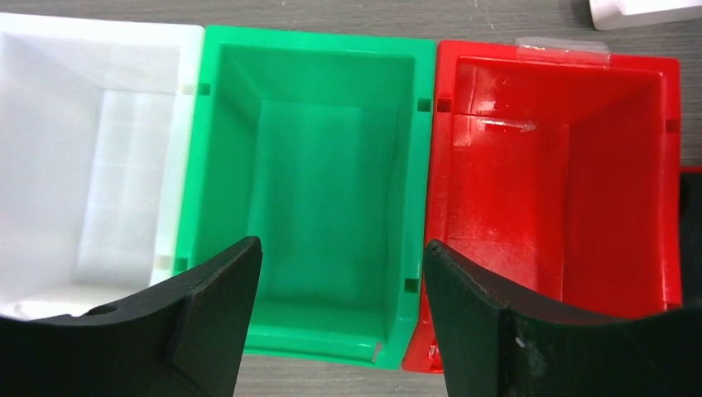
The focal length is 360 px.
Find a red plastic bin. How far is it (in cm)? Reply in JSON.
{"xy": [554, 167], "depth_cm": 24.8}
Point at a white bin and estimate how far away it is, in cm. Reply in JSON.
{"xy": [98, 76], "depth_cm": 23.9}
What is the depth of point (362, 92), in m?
0.23
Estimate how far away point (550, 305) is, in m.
0.08
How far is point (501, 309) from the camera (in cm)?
7.6
